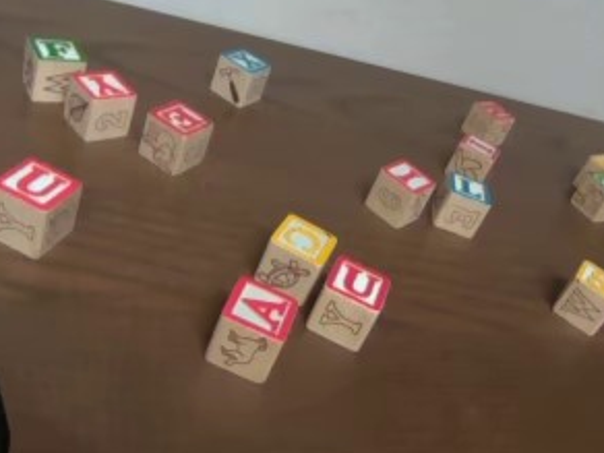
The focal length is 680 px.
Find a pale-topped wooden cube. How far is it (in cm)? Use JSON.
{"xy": [34, 193], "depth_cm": 30.6}
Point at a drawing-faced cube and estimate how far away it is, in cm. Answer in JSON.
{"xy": [240, 77], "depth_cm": 49.5}
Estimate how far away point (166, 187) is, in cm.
39.5
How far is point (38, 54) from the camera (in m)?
0.41
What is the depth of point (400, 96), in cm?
63.5
